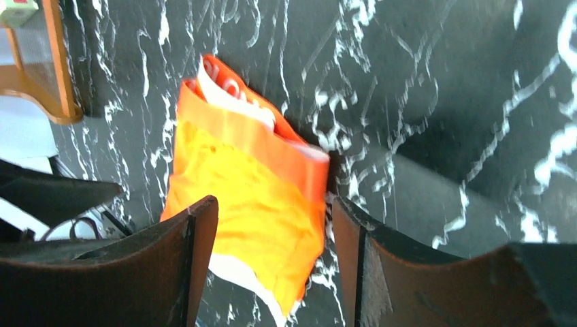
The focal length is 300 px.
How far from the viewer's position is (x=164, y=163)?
1.168 feet

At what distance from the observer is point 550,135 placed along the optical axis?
13.5cm

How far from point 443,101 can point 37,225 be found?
349 mm

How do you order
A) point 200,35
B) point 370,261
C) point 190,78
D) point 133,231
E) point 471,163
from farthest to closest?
point 133,231 → point 190,78 → point 200,35 → point 471,163 → point 370,261

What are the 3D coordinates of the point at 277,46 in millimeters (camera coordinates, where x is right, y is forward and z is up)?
(-8, 205, 84)

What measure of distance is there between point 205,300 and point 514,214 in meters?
0.393

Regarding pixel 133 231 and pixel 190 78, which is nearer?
pixel 190 78

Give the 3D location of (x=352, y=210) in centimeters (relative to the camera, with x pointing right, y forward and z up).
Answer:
(2.5, 11.7, -1.7)

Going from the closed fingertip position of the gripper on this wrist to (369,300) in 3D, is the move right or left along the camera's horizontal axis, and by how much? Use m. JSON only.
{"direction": "right", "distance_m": 0.031}

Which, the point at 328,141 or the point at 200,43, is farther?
the point at 200,43

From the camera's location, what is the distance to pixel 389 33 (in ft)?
0.526

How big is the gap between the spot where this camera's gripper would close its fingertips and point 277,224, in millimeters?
103

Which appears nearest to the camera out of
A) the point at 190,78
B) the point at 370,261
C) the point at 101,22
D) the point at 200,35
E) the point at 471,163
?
the point at 370,261

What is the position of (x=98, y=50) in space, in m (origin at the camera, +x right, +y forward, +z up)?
(-0.234, 0.359, 0.142)

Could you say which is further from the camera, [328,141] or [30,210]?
[30,210]

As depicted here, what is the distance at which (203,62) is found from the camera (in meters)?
0.239

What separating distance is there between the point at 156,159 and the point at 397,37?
307 mm

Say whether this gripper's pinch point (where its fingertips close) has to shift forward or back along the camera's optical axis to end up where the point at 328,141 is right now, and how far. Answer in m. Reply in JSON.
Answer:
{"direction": "forward", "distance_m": 0.058}

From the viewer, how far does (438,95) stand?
157 millimetres

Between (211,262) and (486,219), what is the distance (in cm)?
26.5

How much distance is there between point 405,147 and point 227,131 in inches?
5.40

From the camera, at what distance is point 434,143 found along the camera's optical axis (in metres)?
0.166

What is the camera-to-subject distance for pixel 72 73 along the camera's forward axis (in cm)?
42.7

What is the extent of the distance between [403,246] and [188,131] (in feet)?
0.742

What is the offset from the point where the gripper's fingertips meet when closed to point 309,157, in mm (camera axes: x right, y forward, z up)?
(22, 46, 24)

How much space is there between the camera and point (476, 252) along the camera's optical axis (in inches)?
6.79

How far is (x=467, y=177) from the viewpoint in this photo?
162mm
